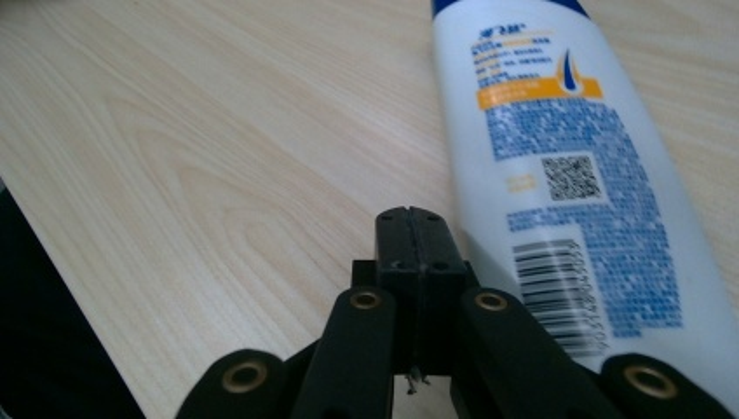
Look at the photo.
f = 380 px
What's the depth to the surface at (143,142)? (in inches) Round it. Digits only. 8
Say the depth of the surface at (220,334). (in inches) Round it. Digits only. 5
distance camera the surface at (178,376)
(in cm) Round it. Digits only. 13
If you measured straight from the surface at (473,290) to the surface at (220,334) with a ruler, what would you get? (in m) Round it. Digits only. 0.10
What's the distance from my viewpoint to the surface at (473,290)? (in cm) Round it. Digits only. 7
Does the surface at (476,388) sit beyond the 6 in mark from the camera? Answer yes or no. no
